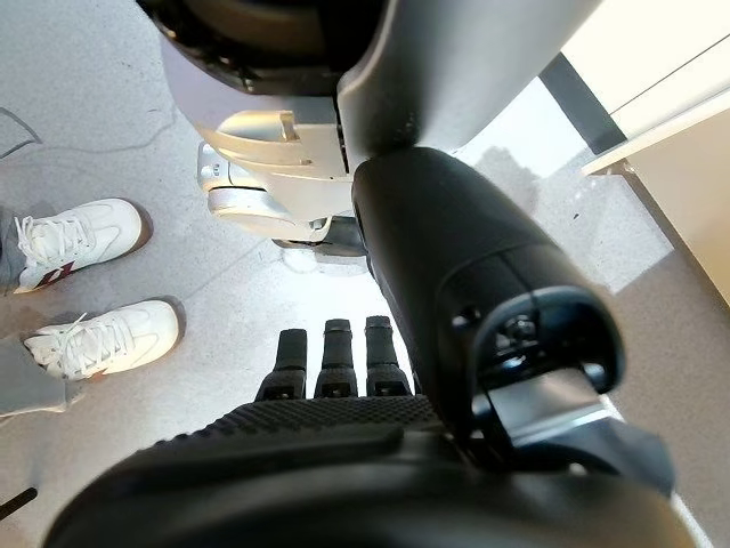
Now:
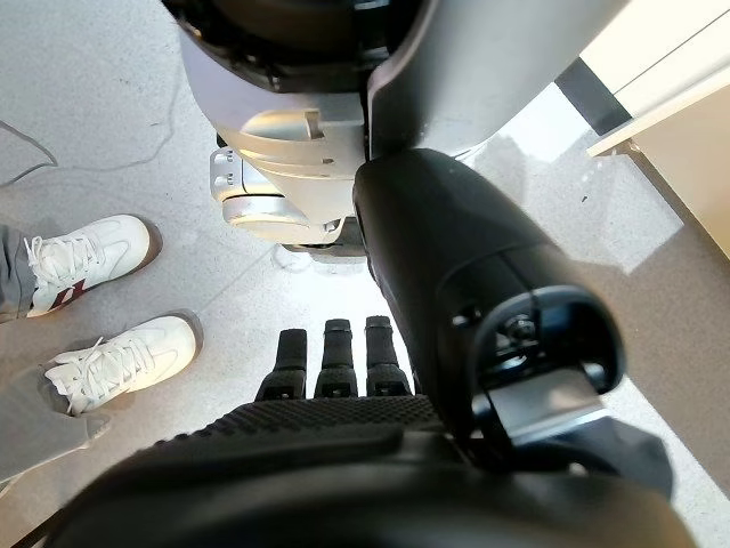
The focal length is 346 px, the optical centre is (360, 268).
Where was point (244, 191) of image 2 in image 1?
[230, 182]
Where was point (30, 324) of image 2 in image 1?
[16, 300]
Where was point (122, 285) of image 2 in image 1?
[109, 269]
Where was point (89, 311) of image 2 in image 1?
[74, 291]
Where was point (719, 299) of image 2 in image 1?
[703, 326]
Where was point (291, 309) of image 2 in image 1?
[276, 305]
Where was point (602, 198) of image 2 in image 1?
[594, 216]
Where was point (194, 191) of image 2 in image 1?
[188, 179]
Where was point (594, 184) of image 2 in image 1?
[587, 202]
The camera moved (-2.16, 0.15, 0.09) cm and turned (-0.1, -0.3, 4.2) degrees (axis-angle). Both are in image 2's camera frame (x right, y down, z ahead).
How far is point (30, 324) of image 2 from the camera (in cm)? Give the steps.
Same point in image 1: (16, 300)
Lens distortion: small
Corrected for the turn = (16, 300) rotated by (0.1, 0.3, -4.2) degrees = (23, 324)
Disparity in x = 23 - 30 = -7 px, too small to triangulate
Estimated depth ≈ 73.1 cm
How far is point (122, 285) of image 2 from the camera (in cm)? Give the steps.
Same point in image 1: (109, 269)
Lens distortion: small
Corrected for the turn = (109, 269) rotated by (0.1, 0.3, -4.2) degrees = (112, 287)
Disparity in x = 112 - 122 = -10 px
Pixels from centre = 112 - 360 = -248 px
Depth = (focal length · move right - pixels from centre · move ahead) / disparity = (346 · (-2.16) - (-248) · 0.09) / (-10) = (-747.36 - (-22.32)) / (-10) = -725.04 / (-10) = 72.5 cm
